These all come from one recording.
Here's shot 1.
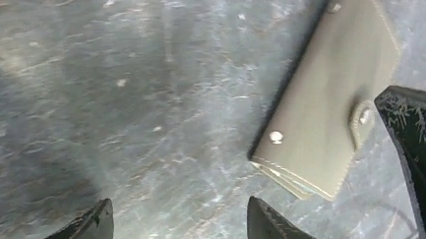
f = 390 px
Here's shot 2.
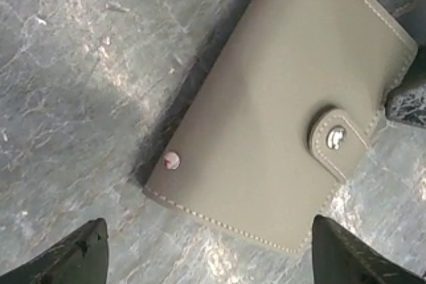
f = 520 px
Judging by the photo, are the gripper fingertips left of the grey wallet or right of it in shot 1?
left
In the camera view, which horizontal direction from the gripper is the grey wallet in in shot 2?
right
